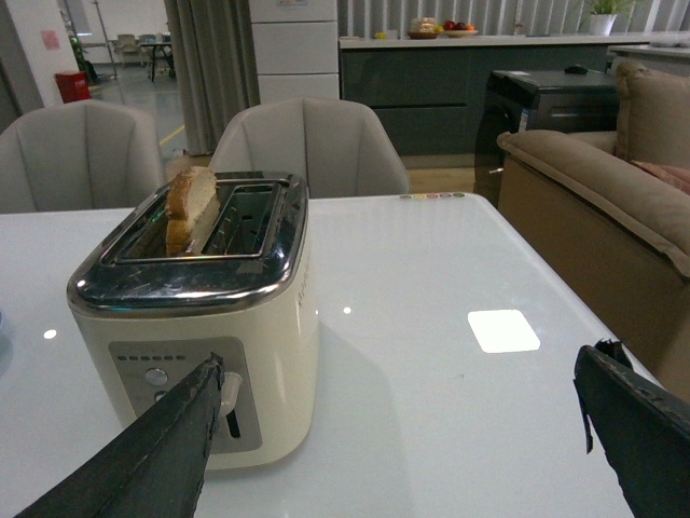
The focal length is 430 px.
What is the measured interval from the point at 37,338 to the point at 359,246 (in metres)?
0.457

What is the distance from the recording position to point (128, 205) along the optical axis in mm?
1029

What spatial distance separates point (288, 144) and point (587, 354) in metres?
1.015

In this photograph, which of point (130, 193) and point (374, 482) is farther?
point (130, 193)

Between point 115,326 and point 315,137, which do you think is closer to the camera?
point 115,326

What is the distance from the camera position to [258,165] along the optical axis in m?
1.029

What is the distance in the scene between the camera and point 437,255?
68.3cm

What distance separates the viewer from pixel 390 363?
0.476 metres

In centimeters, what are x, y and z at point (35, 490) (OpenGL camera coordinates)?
(-25.9, -18.8, -35.4)

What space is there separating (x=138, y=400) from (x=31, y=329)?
35.9cm

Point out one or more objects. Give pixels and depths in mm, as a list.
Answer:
- sofa [604,194]: 1170 mm
- bread [189,206]: 328 mm
- toaster [195,313]: 251 mm

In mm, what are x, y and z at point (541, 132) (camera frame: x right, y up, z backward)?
(738, 499, -1613)

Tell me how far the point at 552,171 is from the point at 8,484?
59.39 inches

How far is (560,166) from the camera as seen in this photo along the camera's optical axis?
1378 millimetres

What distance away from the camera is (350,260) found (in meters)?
0.669

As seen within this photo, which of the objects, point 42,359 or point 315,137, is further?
point 315,137

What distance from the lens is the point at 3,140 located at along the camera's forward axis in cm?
97.7

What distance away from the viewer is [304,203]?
1.270 ft
